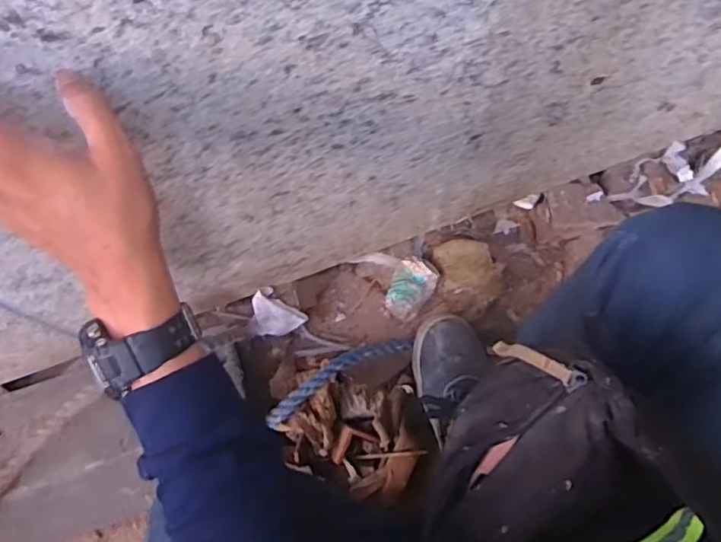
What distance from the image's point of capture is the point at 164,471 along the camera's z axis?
371 millimetres

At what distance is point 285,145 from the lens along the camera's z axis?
0.521 m

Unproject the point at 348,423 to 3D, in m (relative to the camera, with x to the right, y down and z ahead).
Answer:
(-0.017, 0.216, 0.834)

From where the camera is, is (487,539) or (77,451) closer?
(487,539)

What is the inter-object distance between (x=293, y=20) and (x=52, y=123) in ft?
0.577

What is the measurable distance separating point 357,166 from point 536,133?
23.3 cm

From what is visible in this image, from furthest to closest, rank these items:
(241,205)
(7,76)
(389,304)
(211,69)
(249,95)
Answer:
(389,304) > (241,205) > (249,95) > (211,69) > (7,76)

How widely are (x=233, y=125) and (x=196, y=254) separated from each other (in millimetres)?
228

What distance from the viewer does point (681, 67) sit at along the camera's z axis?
66.2cm

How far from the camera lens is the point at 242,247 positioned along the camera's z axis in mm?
686

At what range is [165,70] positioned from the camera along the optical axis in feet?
1.263

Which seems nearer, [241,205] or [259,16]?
[259,16]

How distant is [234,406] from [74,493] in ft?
1.616

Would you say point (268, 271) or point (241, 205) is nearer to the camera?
point (241, 205)

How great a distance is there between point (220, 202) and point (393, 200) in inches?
8.90

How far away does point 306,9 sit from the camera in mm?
383

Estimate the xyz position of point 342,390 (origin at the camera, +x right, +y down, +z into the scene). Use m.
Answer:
(-0.026, 0.171, 0.843)

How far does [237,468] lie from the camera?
1.221 feet

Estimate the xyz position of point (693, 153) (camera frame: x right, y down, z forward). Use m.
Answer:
(0.571, -0.202, 1.009)

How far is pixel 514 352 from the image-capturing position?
436mm

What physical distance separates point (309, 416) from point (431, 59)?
0.505 meters

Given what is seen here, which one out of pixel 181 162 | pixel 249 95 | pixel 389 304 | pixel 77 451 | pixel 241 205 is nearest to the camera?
pixel 249 95

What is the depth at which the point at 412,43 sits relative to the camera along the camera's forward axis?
1.481 feet
